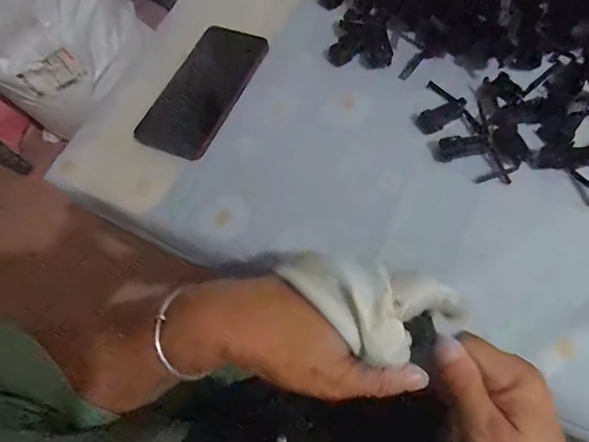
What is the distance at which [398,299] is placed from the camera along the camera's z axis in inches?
8.93

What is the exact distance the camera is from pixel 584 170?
34.9cm

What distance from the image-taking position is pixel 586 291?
0.310 metres

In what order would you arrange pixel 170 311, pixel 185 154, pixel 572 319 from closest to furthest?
pixel 170 311 < pixel 572 319 < pixel 185 154

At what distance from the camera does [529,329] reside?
30.2cm

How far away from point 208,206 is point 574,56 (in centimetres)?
40.0

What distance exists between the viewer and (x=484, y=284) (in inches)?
12.69

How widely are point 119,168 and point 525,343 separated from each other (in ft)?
1.276

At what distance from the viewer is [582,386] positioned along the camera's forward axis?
282mm

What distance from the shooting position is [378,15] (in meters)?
0.464

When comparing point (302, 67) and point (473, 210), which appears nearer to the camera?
point (473, 210)

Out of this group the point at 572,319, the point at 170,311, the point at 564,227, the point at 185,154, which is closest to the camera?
the point at 170,311

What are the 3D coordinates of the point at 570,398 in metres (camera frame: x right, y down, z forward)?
(0.205, 0.132, 0.281)

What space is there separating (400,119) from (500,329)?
0.716 ft

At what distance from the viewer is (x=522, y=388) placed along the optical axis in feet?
0.716

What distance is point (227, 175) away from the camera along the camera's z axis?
1.280 feet

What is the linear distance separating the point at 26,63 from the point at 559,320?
1.007 meters

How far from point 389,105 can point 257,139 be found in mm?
139

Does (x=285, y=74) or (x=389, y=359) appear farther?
(x=285, y=74)

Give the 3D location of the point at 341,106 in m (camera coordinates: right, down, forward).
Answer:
(0.049, -0.115, 0.412)

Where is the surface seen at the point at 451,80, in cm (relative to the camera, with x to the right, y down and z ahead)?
(16.4, -14.5, 41.5)

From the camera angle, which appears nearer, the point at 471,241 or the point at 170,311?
the point at 170,311
